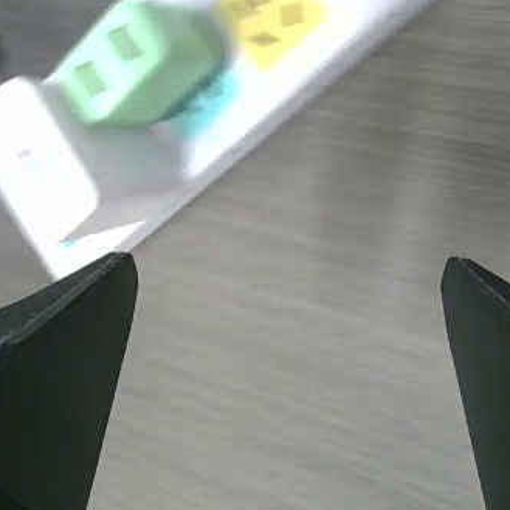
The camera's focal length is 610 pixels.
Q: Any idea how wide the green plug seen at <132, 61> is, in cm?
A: 6.0 centimeters
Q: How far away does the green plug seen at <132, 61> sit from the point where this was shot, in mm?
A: 194 millimeters
